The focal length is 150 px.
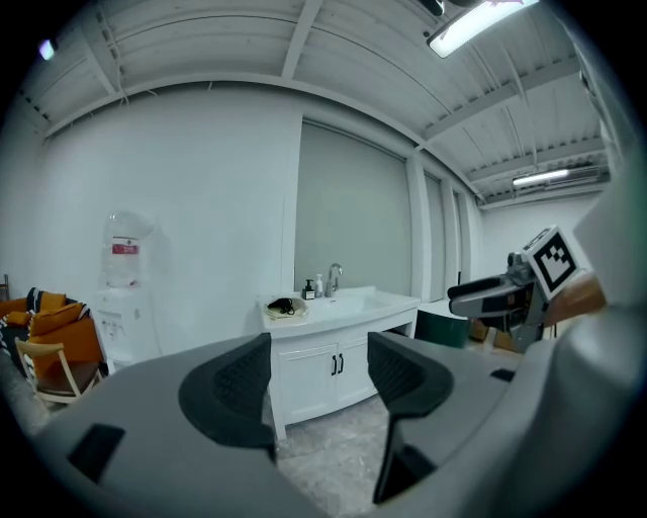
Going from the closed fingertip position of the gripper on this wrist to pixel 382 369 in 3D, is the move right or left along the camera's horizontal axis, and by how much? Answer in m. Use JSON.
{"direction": "right", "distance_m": 0.025}

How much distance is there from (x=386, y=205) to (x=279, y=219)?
131.4 cm

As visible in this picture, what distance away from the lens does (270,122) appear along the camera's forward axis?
1066mm

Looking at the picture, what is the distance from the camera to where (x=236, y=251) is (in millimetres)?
972

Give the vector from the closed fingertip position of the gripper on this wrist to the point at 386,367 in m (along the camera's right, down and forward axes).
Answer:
(0.026, 0.006, -0.041)

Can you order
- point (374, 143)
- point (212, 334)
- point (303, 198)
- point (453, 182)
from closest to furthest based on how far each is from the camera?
point (212, 334) < point (303, 198) < point (374, 143) < point (453, 182)

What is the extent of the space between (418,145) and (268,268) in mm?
2630

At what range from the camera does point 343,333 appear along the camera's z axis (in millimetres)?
710

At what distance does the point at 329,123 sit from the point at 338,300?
1.918 metres

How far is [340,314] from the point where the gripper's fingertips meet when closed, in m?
1.080

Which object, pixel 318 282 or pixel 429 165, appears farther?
pixel 429 165

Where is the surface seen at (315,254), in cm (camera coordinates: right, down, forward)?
(-7.4, -3.8, 134.1)

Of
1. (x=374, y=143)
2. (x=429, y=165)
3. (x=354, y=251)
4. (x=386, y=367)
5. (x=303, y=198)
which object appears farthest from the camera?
(x=429, y=165)

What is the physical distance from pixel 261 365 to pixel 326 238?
1338 mm

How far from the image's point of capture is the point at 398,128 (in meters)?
1.494

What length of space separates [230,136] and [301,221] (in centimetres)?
97.2

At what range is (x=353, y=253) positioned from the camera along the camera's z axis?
1500 millimetres

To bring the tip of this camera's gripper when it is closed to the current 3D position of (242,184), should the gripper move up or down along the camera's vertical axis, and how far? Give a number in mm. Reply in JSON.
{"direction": "up", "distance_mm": 608}

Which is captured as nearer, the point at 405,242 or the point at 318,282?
the point at 318,282

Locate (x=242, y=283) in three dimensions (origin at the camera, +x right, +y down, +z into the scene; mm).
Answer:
(-574, 175, 981)

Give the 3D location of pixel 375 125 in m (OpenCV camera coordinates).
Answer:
(0.651, -1.692, 1.517)

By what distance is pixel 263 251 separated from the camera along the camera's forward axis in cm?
104.1

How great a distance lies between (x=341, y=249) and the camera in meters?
1.446

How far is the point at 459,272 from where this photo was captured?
2383 millimetres

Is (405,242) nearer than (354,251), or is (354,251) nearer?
(354,251)

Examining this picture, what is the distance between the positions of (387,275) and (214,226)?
1738mm

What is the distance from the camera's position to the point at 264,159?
105.3cm
